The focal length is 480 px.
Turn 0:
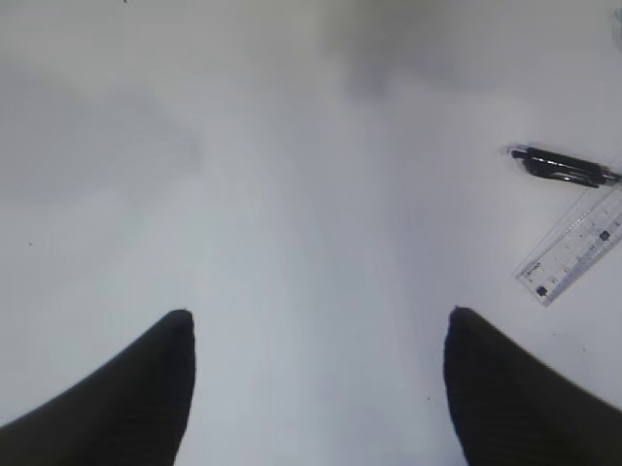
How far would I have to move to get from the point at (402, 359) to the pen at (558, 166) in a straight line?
Approximately 153 millimetres.
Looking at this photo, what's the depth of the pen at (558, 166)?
Approximately 291 millimetres.
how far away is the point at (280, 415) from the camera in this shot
312 millimetres from the camera.
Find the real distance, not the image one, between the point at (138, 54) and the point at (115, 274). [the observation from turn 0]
About 135 millimetres.
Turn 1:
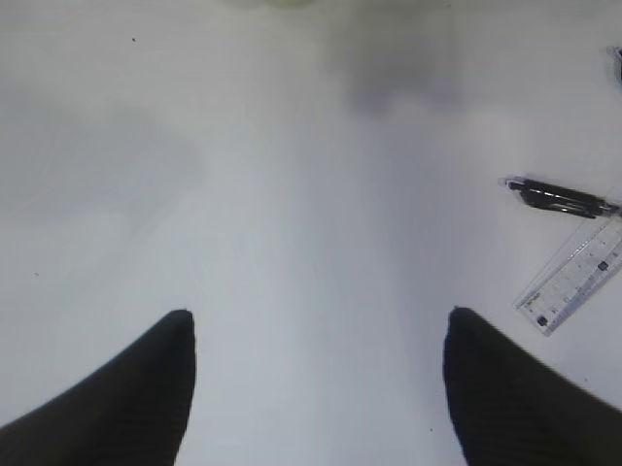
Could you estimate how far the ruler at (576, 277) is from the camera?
Maybe 304 millimetres.
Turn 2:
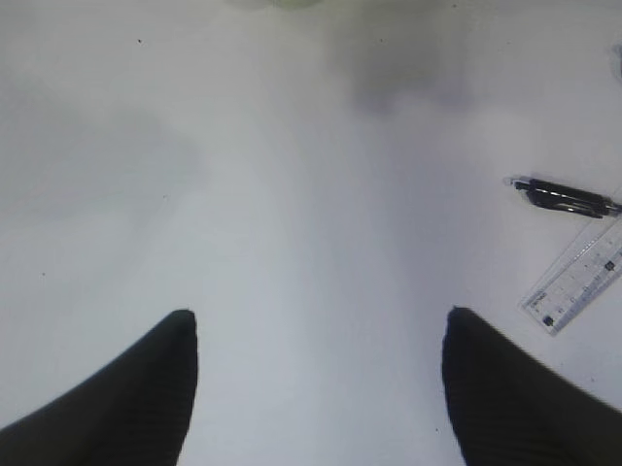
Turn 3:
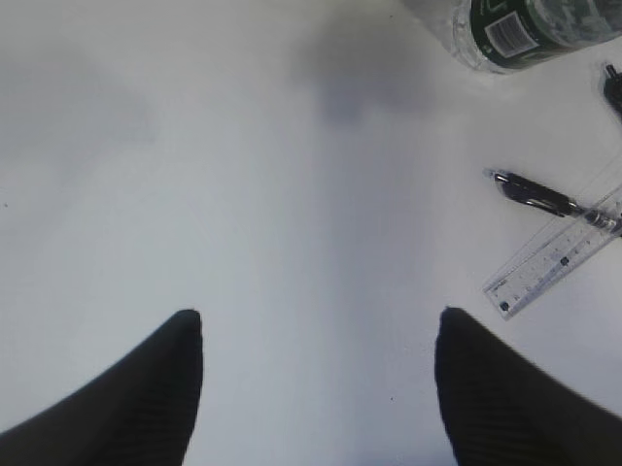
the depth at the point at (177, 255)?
I'd say 296 millimetres.
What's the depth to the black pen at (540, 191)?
About 318 millimetres from the camera.
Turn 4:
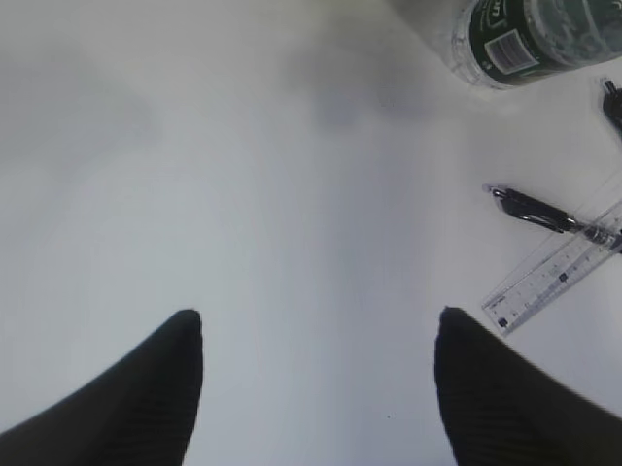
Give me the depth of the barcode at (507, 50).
250 millimetres or so.
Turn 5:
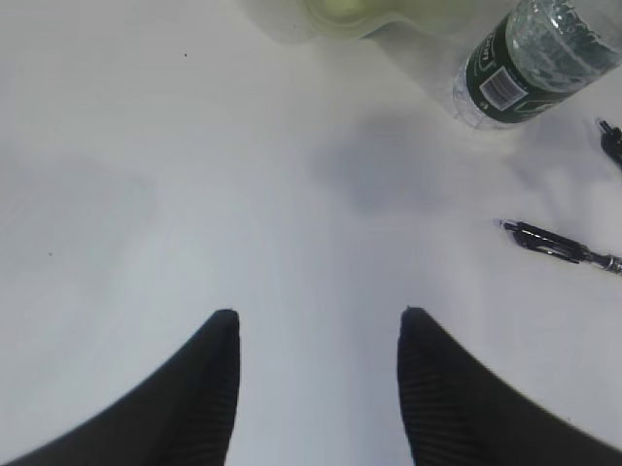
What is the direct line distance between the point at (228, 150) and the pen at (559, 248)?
Close to 236 millimetres.
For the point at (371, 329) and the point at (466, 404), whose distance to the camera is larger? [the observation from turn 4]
It would be the point at (371, 329).
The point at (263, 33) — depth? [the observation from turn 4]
The depth is 289 millimetres.
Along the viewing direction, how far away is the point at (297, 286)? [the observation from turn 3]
Roughly 309 millimetres from the viewpoint.
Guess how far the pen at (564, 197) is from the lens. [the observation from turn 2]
It's 295 millimetres away.
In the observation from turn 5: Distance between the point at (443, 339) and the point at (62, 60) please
It's about 325 millimetres.
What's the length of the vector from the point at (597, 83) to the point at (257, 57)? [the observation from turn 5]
Best guess: 249 millimetres.
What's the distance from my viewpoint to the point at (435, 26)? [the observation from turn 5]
The point at (435, 26) sits about 294 millimetres away.
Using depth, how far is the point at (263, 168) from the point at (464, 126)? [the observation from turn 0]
That's roughly 125 millimetres.
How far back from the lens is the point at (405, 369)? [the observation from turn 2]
Around 308 millimetres.
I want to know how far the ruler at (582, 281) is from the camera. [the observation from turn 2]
The depth is 303 millimetres.
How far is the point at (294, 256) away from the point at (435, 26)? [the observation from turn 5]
It's about 169 millimetres.
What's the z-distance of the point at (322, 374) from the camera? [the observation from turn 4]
About 312 millimetres.
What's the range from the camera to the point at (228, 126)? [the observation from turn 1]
I'd say 298 millimetres.
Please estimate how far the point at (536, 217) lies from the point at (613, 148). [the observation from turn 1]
Approximately 63 millimetres.
